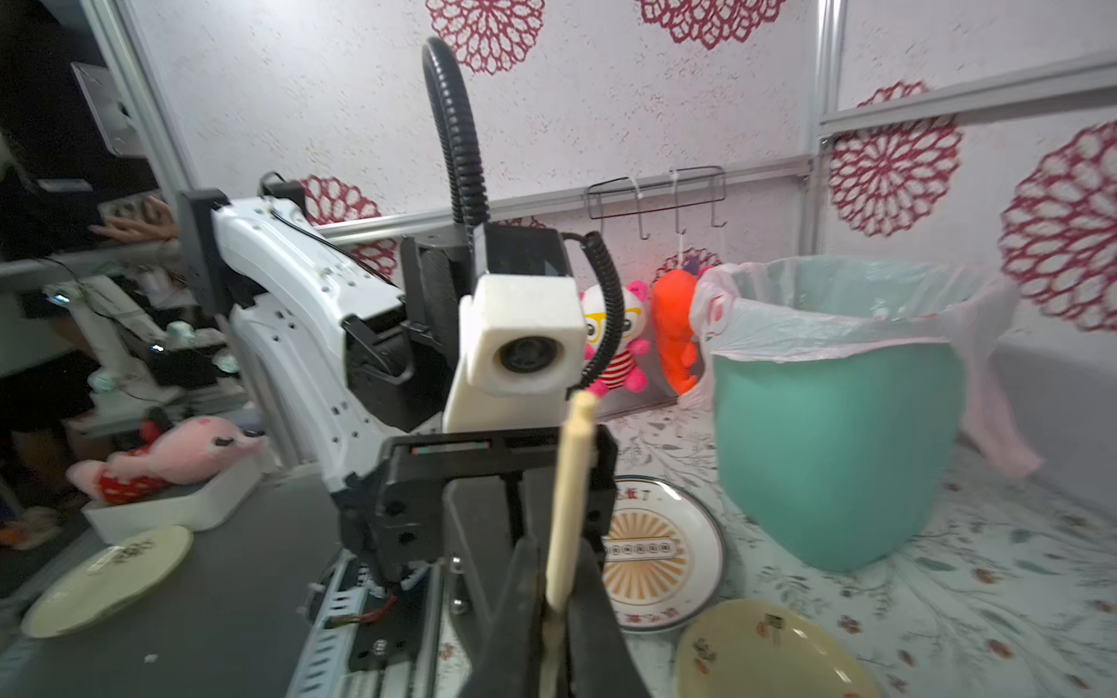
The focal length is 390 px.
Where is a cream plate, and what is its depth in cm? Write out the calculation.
Position in the image: (750, 648)
Edge pixels: (677, 648), (844, 648)
Span in the image = 844 - 677 = 167 px
Physical span ≈ 13.7 cm
Depth = focal length * physical span / span in the image = 390 * 13.7 / 167 = 32.0 cm
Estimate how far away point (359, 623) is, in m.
0.41
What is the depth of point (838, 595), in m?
0.38
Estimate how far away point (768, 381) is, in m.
0.37
